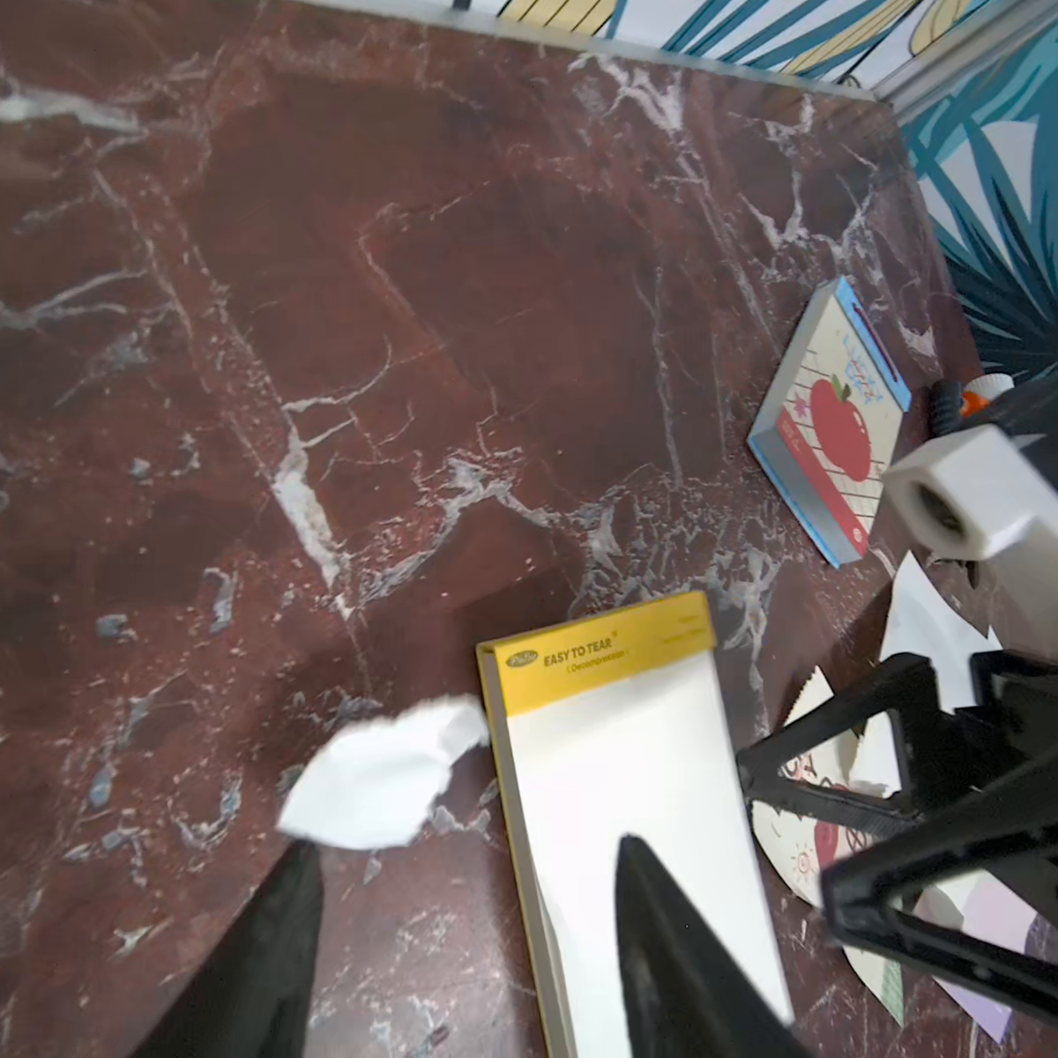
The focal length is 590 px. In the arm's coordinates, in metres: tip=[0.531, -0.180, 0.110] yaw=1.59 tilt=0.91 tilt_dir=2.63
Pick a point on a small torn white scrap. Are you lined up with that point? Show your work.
Small torn white scrap: at (381, 778)
Spot straight below the gripper: (304, 799)
Gap right in the picture ≈ 0.021 m
Gap up in the picture ≈ 0.004 m
Picture right, in the arm's axes = (cos(yaw), sin(yaw)) = (cos(1.59), sin(1.59)) = (-0.019, 1.000)
Picture up, in the arm's axes = (-sin(yaw), cos(yaw)) = (-1.000, -0.019)
Move = gap right × picture right + gap up × picture up = 0.021 × (-0.019, 1.000) + 0.004 × (-1.000, -0.019) = (-0.004, 0.021) m
New position = tip + move = (0.531, -0.180) + (-0.004, 0.021) = (0.527, -0.159) m
Length of the move = √((-0.004)² + 0.021²) = 0.021 m
Lined up (within 0.02 m)? 0.021 ≥ 0.02, so no
